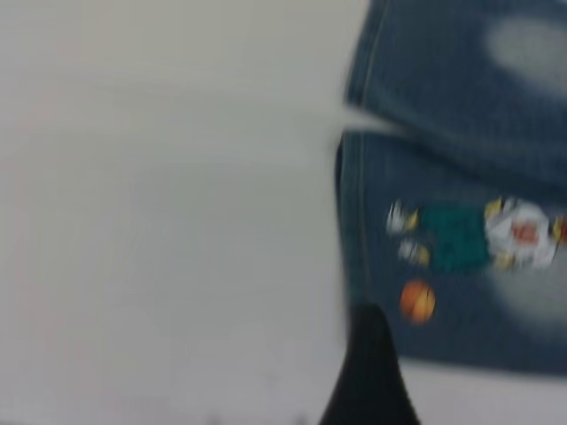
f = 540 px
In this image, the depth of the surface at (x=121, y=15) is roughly 46.2 cm.
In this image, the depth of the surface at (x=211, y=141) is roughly 41.8 cm.
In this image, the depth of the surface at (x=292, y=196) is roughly 40.6 cm.
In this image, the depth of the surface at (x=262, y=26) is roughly 47.9 cm.
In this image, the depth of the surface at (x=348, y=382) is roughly 9.5 cm.
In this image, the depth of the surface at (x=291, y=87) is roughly 45.3 cm.
